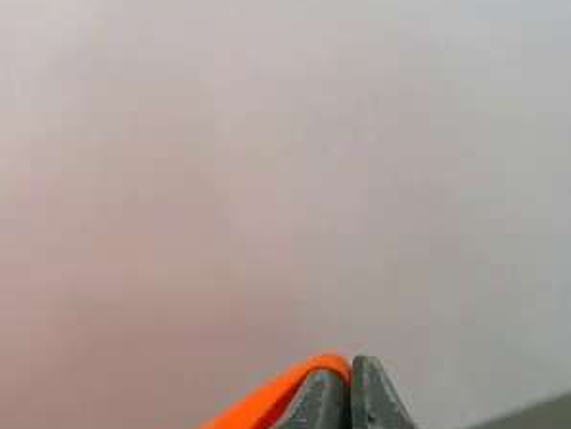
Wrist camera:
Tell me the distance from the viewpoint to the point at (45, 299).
About 55.4cm
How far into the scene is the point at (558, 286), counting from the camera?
About 64.9cm
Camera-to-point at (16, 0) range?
About 42.8cm
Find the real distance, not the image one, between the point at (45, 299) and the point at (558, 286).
About 42.6cm
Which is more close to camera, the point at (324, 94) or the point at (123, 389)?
The point at (324, 94)
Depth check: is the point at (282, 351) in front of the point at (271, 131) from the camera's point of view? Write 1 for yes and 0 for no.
0
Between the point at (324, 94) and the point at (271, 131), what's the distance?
About 4.3cm
